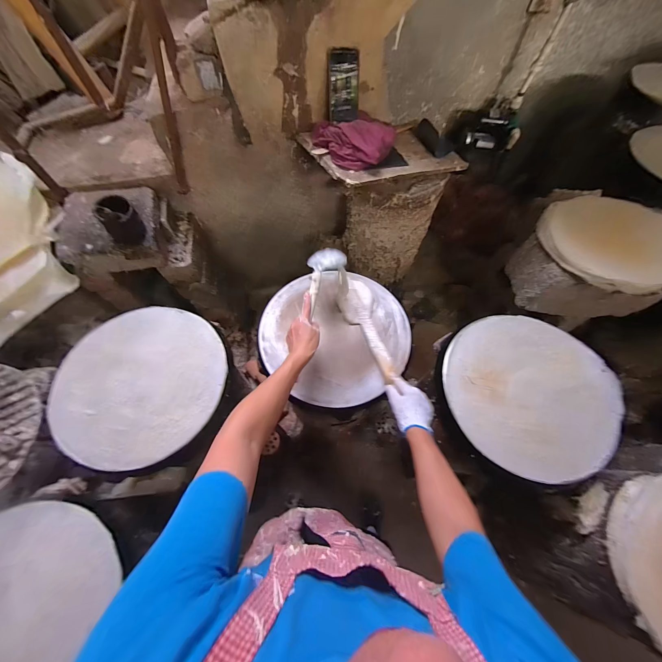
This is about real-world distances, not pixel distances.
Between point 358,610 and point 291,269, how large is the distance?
1275mm

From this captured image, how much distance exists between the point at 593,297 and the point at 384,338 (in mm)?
755

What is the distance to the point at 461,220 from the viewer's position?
1640 mm

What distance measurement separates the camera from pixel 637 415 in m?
1.26

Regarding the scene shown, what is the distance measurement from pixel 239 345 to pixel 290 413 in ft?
1.34

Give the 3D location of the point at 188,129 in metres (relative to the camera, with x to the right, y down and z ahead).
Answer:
(-0.416, -0.586, 0.829)

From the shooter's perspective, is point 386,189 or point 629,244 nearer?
point 386,189

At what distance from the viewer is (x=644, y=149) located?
1.10m

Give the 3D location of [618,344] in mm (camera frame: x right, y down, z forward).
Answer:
(1218, 56, 1206)

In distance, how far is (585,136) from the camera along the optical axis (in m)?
1.75

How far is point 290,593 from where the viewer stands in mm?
259

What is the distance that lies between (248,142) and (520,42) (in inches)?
60.93

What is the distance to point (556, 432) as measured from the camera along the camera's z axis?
64.1 cm

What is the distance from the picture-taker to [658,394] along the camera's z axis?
117.0 centimetres

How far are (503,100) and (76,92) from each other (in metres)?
2.00

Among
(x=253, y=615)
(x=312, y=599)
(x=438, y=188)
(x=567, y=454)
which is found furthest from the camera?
(x=438, y=188)

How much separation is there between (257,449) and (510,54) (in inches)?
83.76

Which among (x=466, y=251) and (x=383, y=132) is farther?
(x=466, y=251)

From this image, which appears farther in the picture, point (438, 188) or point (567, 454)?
point (438, 188)

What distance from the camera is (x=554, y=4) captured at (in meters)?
1.27

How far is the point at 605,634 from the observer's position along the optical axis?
121.5 cm

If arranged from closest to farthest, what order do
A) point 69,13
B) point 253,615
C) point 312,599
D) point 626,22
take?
point 253,615
point 312,599
point 69,13
point 626,22

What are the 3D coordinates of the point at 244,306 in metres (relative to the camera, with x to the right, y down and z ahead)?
(-0.426, -0.121, 1.404)
